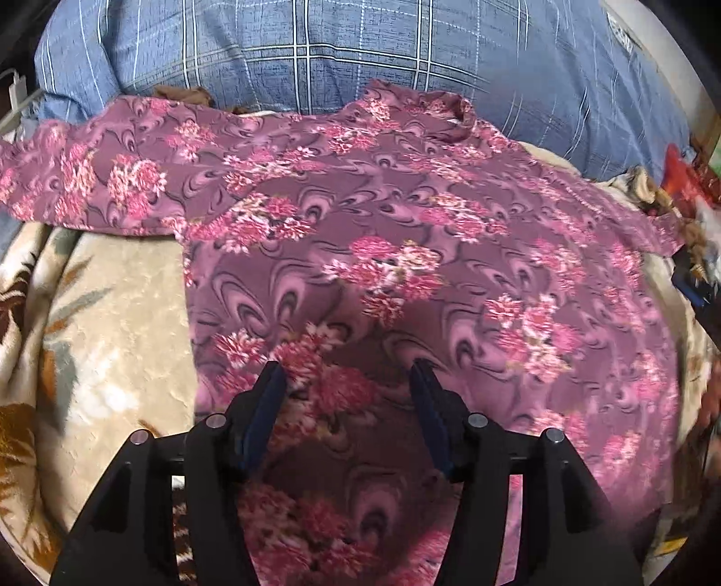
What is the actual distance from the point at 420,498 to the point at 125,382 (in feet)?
0.523

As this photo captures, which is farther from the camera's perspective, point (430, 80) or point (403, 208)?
point (430, 80)

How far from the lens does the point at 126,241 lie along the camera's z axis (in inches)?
6.14

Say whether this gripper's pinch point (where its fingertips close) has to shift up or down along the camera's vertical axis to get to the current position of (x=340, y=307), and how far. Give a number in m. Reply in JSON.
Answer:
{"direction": "up", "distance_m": 0.029}

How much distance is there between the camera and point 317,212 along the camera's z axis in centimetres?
16.8

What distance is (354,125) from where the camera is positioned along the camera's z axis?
245mm

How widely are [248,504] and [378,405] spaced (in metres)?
0.076

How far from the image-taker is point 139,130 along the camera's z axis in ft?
0.521

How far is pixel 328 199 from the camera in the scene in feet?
0.585

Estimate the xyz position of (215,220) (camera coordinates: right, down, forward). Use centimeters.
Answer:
(-8.0, -4.5, 14.9)

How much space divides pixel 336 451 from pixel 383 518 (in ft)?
0.128

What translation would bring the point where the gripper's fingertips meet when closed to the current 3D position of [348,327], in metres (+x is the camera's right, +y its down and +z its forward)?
(0.000, -0.019, 0.008)

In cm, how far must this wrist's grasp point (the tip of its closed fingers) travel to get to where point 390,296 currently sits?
4.5

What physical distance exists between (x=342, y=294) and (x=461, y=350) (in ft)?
0.230

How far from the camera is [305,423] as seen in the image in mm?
113

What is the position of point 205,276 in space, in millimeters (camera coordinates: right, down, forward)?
(-76, -10, 134)

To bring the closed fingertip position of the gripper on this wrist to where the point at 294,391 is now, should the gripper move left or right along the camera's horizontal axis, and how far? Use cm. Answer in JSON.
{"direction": "left", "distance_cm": 2.4}

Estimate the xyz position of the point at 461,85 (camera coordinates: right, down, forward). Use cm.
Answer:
(14.3, -26.4, 25.4)

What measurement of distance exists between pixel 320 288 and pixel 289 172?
0.105 metres

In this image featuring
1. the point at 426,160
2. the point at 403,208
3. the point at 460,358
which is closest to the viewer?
the point at 460,358

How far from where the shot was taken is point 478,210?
191mm

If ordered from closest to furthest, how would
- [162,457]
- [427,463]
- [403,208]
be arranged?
[162,457] → [427,463] → [403,208]

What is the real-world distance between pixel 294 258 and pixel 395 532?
0.145m

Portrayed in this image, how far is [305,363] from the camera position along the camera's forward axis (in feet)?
0.416

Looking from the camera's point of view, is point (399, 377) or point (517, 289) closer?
point (399, 377)

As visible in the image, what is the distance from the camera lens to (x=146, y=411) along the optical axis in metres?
0.104
